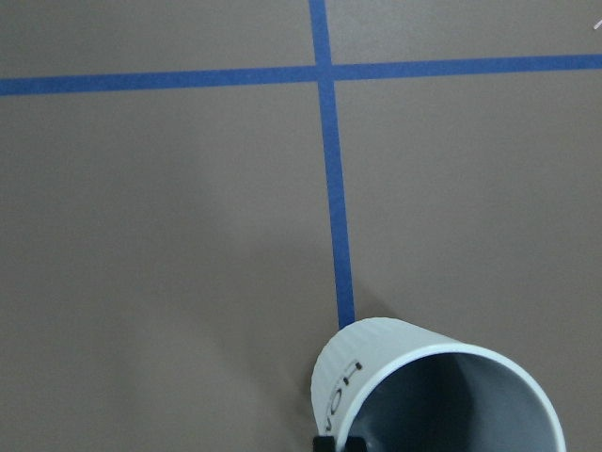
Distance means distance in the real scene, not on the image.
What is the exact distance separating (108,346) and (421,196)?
19.7 centimetres

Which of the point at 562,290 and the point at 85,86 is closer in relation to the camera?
the point at 85,86

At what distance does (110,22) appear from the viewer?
0.25 metres

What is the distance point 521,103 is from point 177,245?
0.23 m

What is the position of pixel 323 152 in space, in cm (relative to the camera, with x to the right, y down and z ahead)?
(1.2, -4.3, 25.5)

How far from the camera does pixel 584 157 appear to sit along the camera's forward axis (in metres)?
0.27

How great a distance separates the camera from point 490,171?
26.5 centimetres

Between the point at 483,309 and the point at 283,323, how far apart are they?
12.0 centimetres

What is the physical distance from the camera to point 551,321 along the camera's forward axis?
0.26 meters

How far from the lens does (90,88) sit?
0.798 ft

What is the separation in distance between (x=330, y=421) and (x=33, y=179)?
20.0 centimetres

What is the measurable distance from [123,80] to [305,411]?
213 mm

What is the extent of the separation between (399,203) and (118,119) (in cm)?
16.8

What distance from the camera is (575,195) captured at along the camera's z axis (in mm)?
270

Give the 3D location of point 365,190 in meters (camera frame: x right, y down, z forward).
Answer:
(0.037, -0.020, 0.257)

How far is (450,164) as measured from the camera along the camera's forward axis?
10.34 inches

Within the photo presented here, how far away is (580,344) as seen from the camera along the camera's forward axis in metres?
0.27

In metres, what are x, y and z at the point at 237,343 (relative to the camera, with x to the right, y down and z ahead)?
(-0.036, 0.066, 0.244)

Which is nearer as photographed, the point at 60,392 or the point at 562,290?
the point at 60,392

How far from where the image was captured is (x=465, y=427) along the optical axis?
21.6cm
